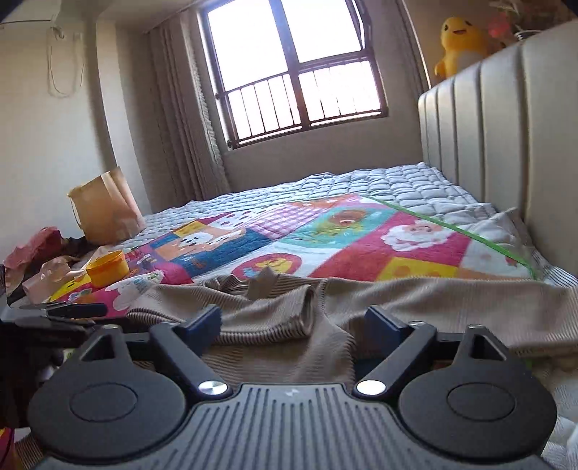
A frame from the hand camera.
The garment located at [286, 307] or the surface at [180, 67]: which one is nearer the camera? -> garment located at [286, 307]
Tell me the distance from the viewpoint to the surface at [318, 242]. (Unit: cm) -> 51.2
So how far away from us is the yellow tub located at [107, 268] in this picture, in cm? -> 56.9
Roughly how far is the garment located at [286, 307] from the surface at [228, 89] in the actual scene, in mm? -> 2415
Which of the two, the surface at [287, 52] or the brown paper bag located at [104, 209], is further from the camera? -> surface at [287, 52]
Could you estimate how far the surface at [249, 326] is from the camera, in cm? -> 27.4
